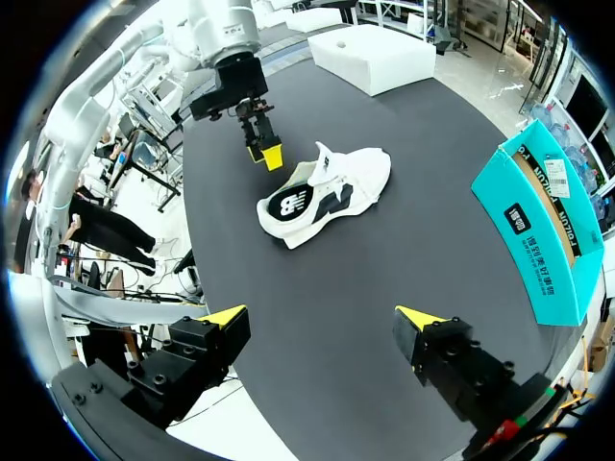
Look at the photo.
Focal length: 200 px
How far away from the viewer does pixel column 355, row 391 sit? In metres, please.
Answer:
0.308
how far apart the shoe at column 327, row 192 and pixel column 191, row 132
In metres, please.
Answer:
0.796
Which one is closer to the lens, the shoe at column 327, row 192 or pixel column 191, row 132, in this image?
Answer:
shoe at column 327, row 192
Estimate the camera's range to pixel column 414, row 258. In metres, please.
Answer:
0.357
